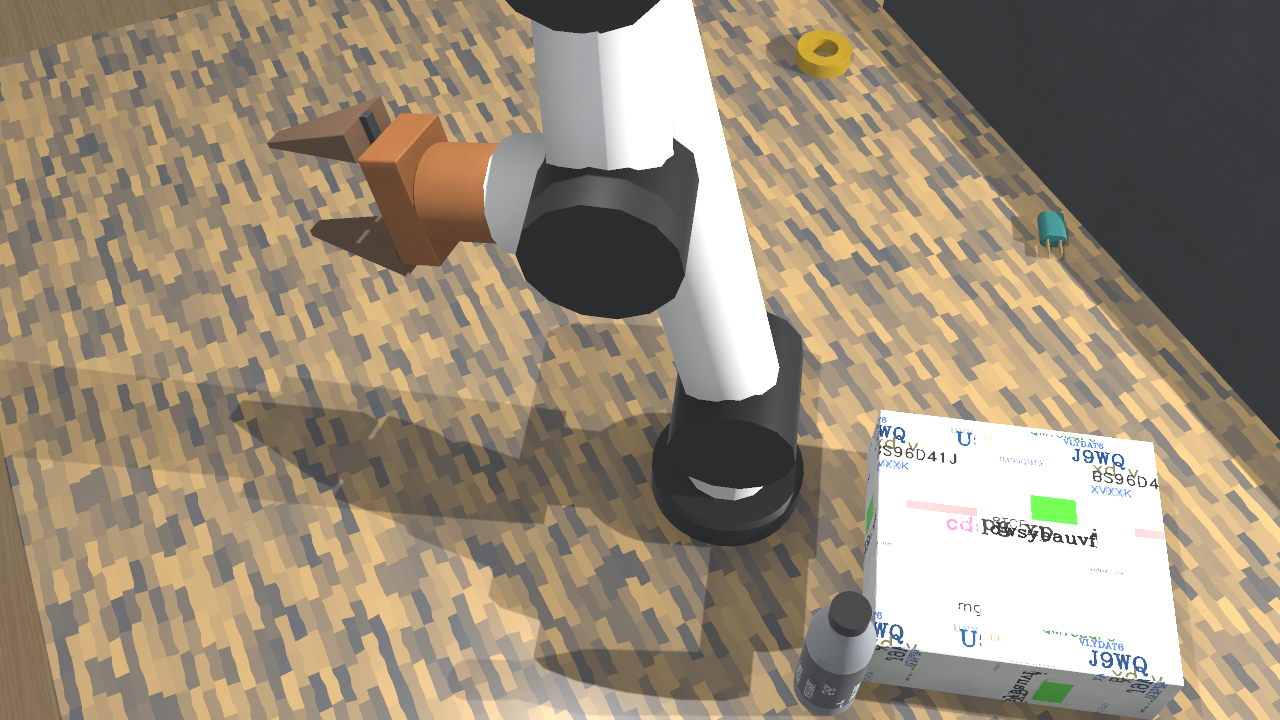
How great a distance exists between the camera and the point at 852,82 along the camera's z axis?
57.27 inches

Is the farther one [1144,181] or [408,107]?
[1144,181]

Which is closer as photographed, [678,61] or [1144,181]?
[678,61]

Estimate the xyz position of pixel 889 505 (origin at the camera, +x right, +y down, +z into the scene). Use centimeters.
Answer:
(20.5, 12.0, 103.9)

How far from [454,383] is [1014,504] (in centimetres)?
51.6

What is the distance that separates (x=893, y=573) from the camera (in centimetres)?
100.2

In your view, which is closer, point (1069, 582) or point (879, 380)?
point (1069, 582)

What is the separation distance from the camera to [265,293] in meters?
1.252

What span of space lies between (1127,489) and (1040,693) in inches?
7.41

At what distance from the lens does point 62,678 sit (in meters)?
1.012

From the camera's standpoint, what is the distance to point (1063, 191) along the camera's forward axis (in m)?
1.805

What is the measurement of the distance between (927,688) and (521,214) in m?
0.528

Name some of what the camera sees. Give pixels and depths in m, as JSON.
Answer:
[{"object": "plug", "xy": [1052, 230], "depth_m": 1.296}, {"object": "box", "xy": [1018, 566], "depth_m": 1.008}]

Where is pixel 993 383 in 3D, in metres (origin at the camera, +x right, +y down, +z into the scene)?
(0.337, 0.022, 1.203)

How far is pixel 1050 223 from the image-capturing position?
1.302 meters

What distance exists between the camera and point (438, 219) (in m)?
0.809

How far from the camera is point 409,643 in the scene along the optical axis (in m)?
1.035

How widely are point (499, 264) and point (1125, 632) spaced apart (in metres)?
0.674
